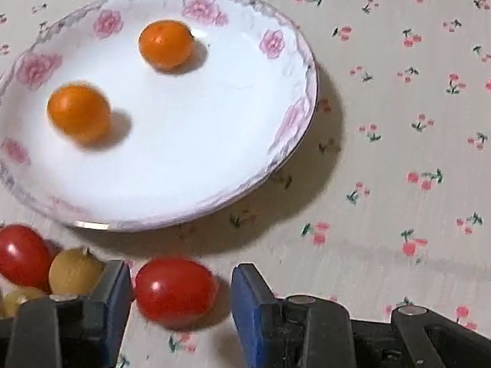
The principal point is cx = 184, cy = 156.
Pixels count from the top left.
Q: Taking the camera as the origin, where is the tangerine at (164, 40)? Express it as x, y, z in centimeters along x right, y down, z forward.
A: (-0.8, -7.1, 30.7)
